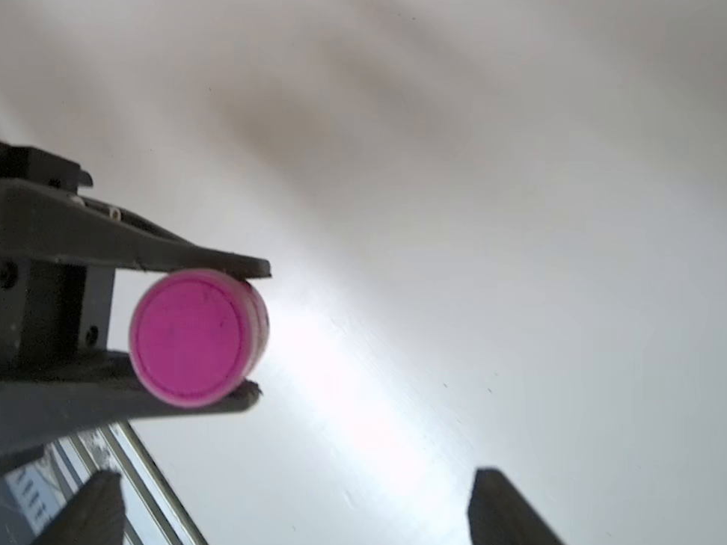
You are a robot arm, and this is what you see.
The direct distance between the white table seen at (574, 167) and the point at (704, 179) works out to 5.3 centimetres.
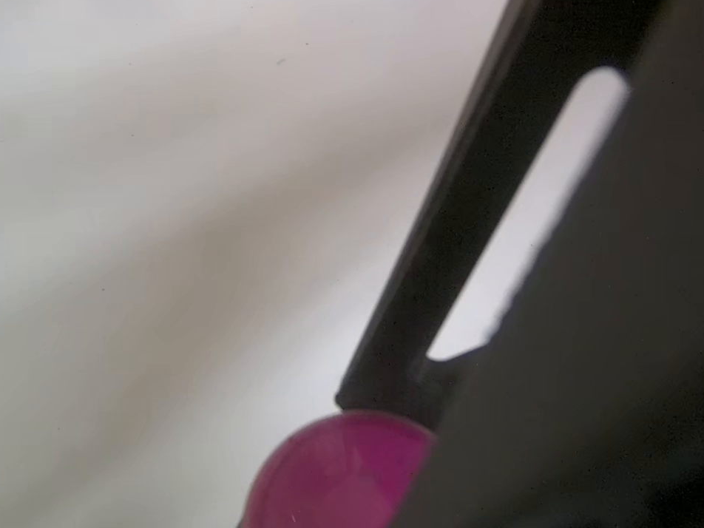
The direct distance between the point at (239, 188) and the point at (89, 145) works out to 9.6 centimetres.
